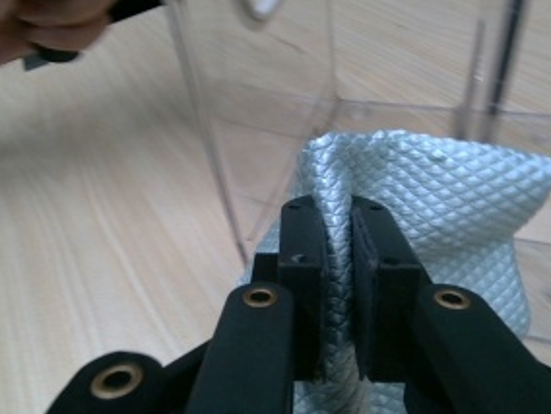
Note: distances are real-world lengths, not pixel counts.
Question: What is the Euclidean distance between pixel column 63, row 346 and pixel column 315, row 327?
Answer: My estimate is 15.0 cm.

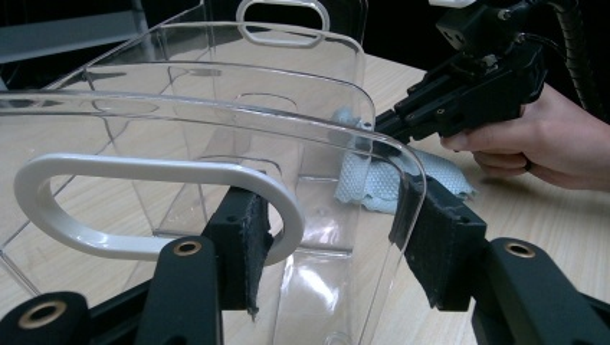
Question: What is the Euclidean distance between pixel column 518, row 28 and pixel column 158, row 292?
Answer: My estimate is 23.0 cm.

